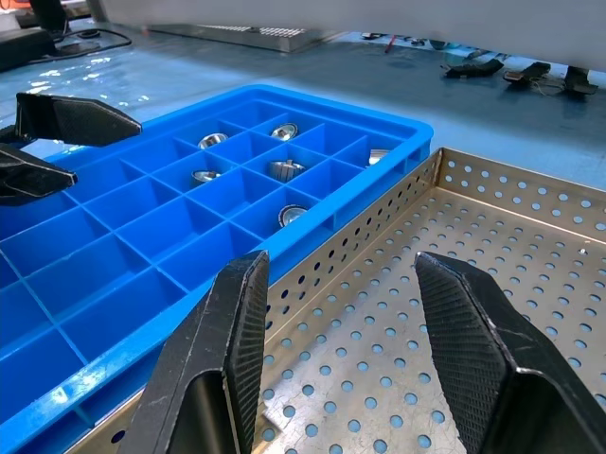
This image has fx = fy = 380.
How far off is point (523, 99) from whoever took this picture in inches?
20.7 in
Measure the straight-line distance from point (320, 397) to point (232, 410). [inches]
5.9 in
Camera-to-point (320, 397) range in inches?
7.8 in
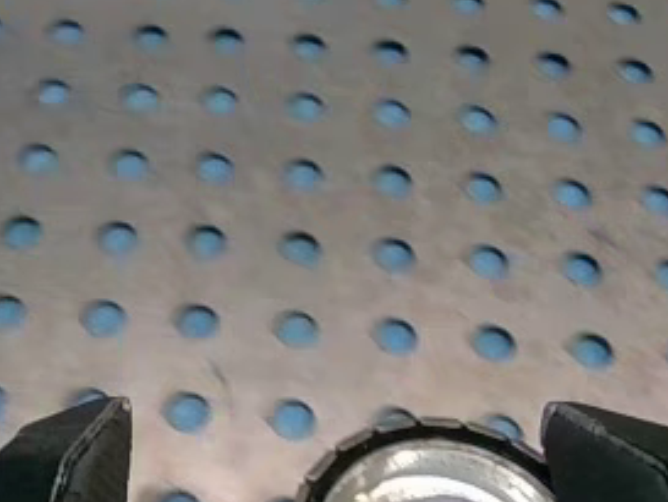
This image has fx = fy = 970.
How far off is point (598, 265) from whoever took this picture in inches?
6.8 in
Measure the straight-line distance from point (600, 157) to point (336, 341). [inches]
2.6 in
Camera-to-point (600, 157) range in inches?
7.4 in
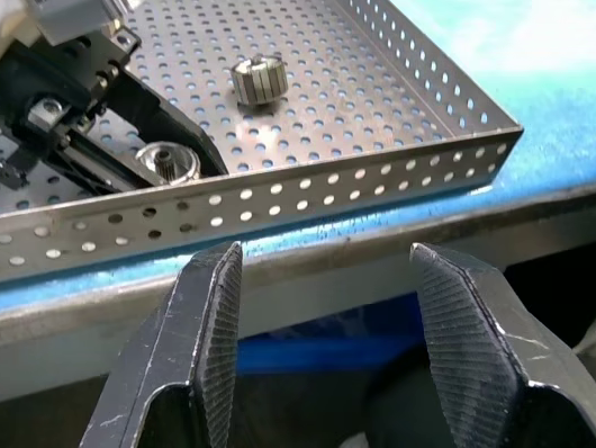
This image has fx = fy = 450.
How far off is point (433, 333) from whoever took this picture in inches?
3.8 in
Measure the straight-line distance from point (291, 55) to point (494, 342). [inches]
12.6 in
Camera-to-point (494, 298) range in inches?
3.0 in
